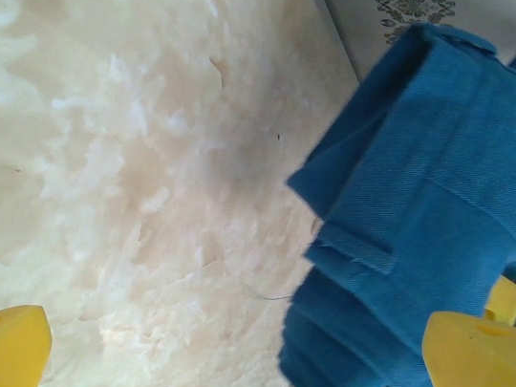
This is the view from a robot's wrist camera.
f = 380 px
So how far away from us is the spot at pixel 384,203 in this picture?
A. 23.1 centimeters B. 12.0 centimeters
A. 23.1 centimeters
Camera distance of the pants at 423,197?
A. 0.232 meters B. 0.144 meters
A. 0.232 meters
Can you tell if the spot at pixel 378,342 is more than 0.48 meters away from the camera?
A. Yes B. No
B. No
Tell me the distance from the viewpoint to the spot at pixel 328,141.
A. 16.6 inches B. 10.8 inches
B. 10.8 inches
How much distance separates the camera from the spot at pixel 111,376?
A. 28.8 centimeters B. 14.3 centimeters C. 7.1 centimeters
A. 28.8 centimeters
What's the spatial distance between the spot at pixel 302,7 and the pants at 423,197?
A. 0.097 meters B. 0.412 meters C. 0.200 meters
C. 0.200 meters
